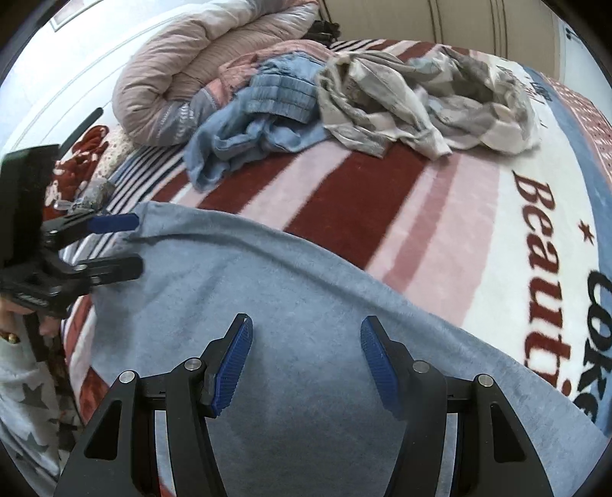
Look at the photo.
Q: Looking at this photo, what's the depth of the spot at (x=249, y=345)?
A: 11.5 cm.
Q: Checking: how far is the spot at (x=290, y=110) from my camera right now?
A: 22.8 cm.
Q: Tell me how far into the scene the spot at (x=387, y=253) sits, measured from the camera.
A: 15.1 cm.
